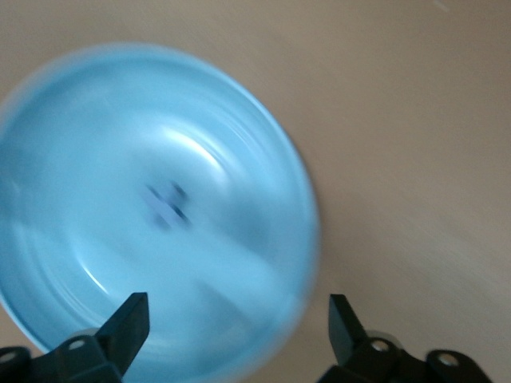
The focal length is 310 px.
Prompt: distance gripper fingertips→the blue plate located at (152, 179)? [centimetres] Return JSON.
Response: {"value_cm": 9.3}

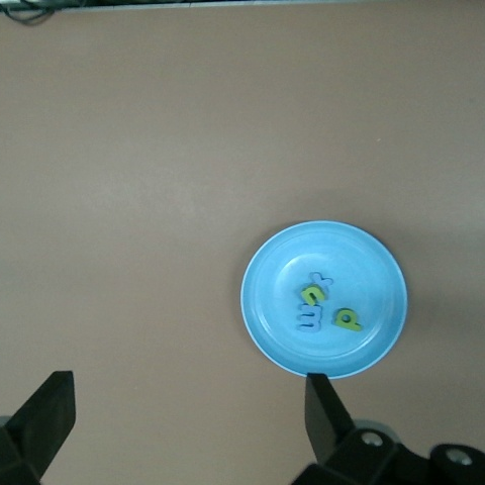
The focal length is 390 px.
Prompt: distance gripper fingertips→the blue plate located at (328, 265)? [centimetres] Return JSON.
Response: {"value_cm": 37.0}

